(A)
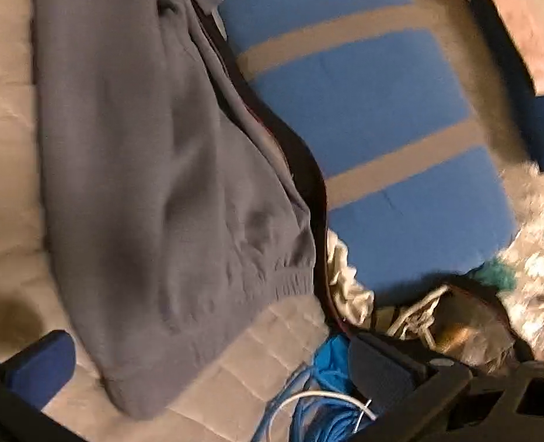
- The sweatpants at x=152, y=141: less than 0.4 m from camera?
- Yes
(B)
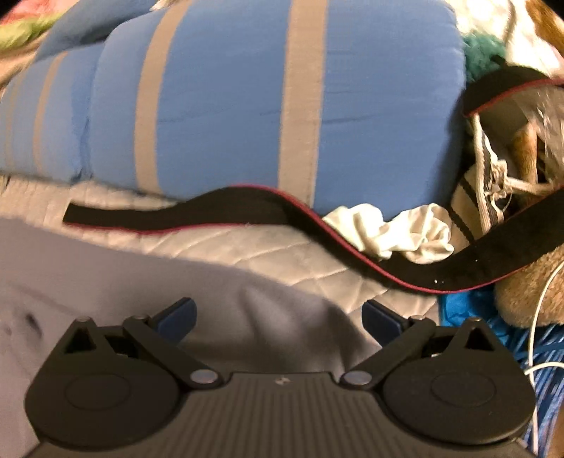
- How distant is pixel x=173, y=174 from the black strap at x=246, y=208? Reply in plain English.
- The black strap at x=246, y=208 and pixel x=173, y=174 are 0.13 m apart.
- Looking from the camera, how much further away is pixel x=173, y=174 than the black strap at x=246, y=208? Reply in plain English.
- Pixel x=173, y=174 sits deeper in the scene than the black strap at x=246, y=208, by 0.05 m.
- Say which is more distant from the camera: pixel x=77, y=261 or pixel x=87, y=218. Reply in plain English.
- Ranking pixel x=77, y=261 and pixel x=87, y=218 by depth, the farther comes out as pixel x=87, y=218.
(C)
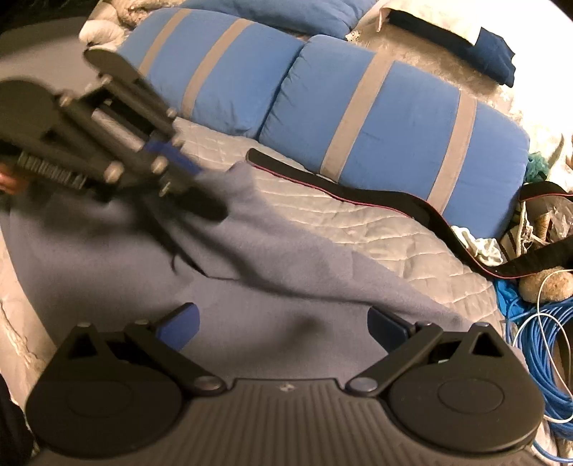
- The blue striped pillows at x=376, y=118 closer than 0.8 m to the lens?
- Yes
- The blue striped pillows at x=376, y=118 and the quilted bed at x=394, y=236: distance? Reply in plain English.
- The quilted bed at x=394, y=236 lies at a distance from the blue striped pillows at x=376, y=118 of about 0.25 m.
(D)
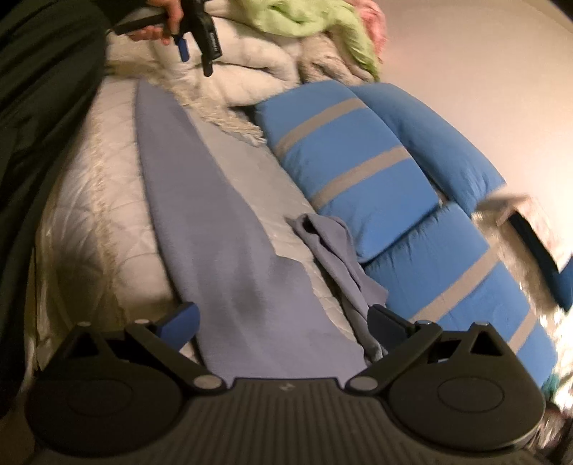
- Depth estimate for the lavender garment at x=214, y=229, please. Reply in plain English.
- From where the picture was taken, the lavender garment at x=214, y=229 is about 0.26 m away.
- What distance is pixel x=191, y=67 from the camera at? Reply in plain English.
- The distance between the lens and pixel x=191, y=67 is 0.55 m.
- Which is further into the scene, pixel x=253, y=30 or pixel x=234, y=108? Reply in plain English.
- Comparing how far pixel x=253, y=30 and pixel x=234, y=108 are from the camera, the farther is pixel x=234, y=108.
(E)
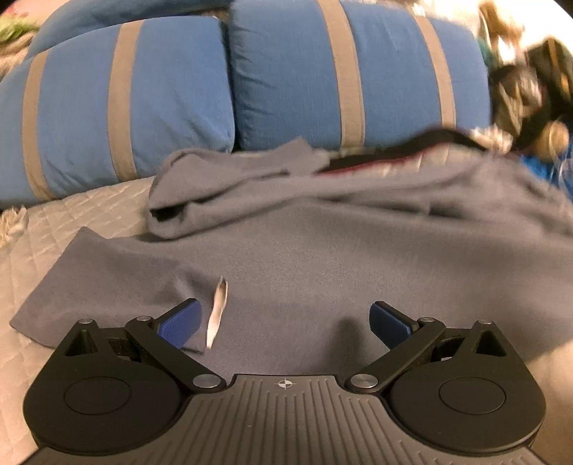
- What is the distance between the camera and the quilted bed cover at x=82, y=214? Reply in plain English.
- The depth of the quilted bed cover at x=82, y=214 is 0.32 m.
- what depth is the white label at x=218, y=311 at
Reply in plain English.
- Measured from the camera, the white label at x=218, y=311 is 0.16 m away.
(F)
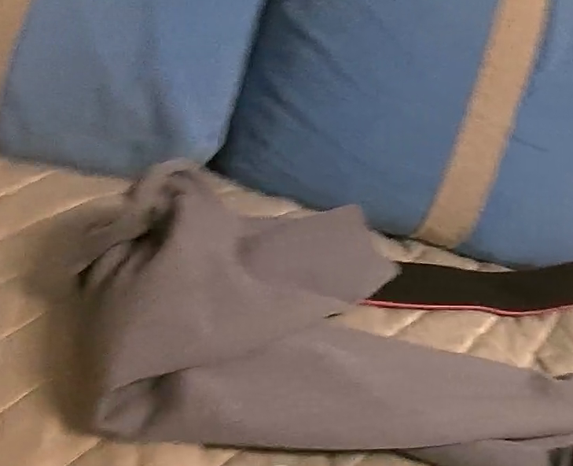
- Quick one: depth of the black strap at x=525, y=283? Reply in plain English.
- In camera coordinates, the black strap at x=525, y=283 has a depth of 0.47 m.
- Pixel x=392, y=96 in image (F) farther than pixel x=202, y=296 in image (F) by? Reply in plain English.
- Along the optical axis, pixel x=392, y=96 in image (F) is offset behind pixel x=202, y=296 in image (F) by 0.16 m.
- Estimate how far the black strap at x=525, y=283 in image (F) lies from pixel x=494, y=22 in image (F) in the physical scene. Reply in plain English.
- From pixel x=494, y=22 in image (F) to the black strap at x=525, y=283 in image (F) it is 0.22 m.
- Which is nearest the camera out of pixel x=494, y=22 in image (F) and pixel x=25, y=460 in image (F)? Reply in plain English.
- Between pixel x=494, y=22 in image (F) and pixel x=25, y=460 in image (F), the one that comes first in depth is pixel x=25, y=460 in image (F).
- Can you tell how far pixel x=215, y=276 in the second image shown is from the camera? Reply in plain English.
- The camera sees pixel x=215, y=276 in the second image shown at a depth of 0.22 m.
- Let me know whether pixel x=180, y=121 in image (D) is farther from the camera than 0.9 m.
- No
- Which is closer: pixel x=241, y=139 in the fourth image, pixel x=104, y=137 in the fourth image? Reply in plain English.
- Of pixel x=104, y=137 in the fourth image and pixel x=241, y=139 in the fourth image, the one nearer the lens is pixel x=104, y=137 in the fourth image.
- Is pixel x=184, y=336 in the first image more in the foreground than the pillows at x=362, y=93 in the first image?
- Yes
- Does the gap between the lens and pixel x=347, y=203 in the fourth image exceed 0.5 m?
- Yes
